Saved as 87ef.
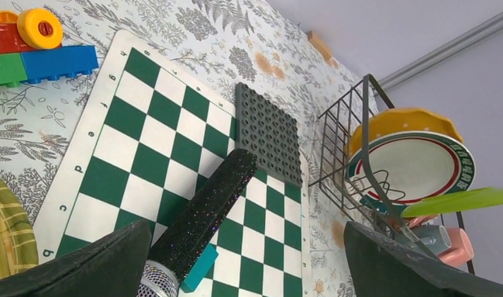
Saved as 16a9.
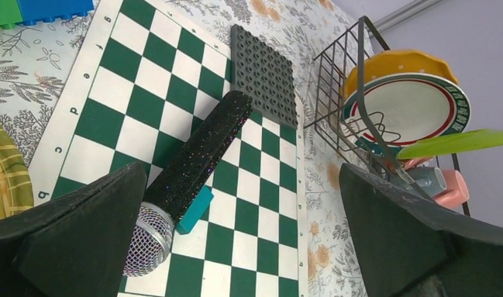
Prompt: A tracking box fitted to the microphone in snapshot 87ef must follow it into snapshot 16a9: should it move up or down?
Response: up

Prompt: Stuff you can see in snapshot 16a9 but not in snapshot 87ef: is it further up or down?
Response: down

